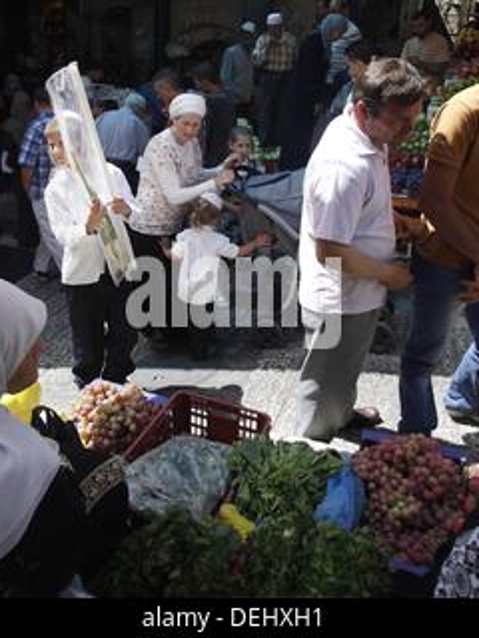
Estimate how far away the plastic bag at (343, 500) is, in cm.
253.1
